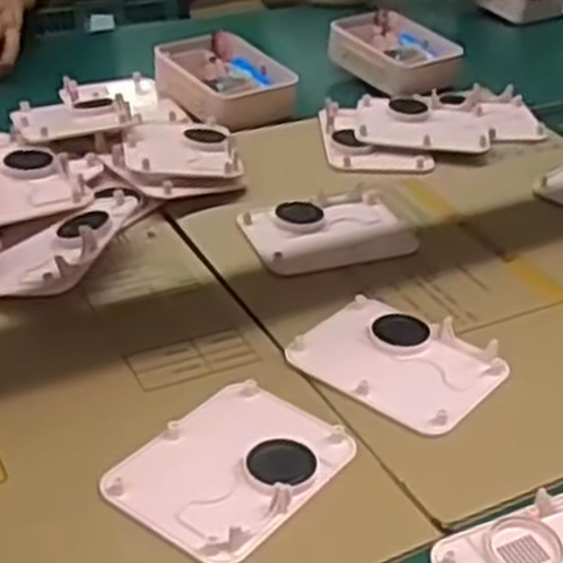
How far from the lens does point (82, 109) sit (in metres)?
0.888

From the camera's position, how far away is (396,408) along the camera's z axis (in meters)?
0.588

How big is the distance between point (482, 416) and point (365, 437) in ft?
0.260

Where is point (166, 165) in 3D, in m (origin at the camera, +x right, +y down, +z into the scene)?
(-0.094, -0.095, 0.799)

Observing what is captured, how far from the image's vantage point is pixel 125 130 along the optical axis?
2.753ft

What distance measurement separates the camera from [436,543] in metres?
0.504

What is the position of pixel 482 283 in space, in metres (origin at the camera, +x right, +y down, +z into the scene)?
(0.151, 0.001, 0.717)

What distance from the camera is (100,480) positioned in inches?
20.63

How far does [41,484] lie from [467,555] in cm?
23.4

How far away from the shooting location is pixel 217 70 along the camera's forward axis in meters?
0.969

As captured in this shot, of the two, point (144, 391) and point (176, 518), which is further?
point (144, 391)

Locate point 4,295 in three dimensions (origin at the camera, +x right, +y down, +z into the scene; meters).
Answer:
(-0.190, 0.010, 0.672)

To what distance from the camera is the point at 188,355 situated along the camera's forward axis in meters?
0.635

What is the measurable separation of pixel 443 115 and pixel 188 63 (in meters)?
0.259

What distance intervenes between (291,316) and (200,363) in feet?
0.262

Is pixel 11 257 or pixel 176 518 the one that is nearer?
pixel 176 518

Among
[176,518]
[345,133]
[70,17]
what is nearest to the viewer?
[176,518]

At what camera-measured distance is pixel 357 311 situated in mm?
671

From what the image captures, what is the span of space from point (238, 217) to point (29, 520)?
0.338 m

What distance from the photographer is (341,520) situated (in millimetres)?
515

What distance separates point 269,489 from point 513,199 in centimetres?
42.6

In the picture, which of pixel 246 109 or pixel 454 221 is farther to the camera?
pixel 246 109

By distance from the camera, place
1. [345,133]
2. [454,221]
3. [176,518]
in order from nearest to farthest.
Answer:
[176,518] → [454,221] → [345,133]
